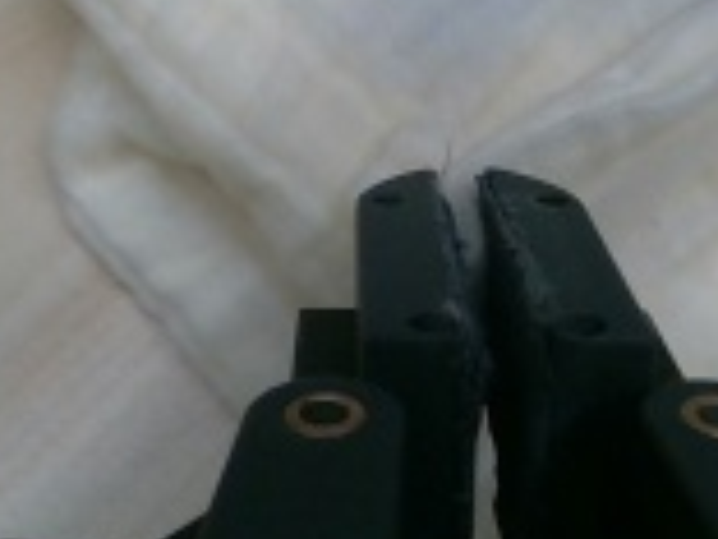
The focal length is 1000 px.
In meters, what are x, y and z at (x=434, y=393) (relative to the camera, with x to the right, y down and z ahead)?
(0.006, 0.009, 0.078)

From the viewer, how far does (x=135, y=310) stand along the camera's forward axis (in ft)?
0.395

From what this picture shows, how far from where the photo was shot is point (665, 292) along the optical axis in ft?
0.353

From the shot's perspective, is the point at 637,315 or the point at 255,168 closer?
the point at 637,315

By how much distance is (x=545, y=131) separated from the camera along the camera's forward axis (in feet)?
0.385

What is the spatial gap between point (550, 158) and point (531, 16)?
0.025 metres

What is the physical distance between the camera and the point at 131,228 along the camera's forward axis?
4.70 inches

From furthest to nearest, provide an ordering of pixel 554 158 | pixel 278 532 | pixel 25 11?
1. pixel 25 11
2. pixel 554 158
3. pixel 278 532

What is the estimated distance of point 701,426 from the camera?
0.071 m

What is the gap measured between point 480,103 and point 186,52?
3.8 cm

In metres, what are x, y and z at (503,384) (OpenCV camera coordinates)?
(0.013, 0.010, 0.088)

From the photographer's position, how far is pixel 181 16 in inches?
5.11

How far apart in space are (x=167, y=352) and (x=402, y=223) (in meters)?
0.039

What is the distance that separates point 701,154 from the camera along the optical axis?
116 millimetres

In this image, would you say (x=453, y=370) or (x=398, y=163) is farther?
(x=398, y=163)

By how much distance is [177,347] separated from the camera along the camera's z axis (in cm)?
11.6

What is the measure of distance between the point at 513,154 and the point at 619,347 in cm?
4.6

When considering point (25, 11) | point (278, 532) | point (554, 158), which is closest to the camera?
point (278, 532)

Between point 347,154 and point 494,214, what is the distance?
0.094ft

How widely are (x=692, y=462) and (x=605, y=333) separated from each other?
0.012 meters

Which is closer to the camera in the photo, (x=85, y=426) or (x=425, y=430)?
(x=425, y=430)

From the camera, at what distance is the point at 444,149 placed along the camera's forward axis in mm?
120

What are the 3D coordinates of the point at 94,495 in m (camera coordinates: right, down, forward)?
(-0.032, 0.027, 0.124)
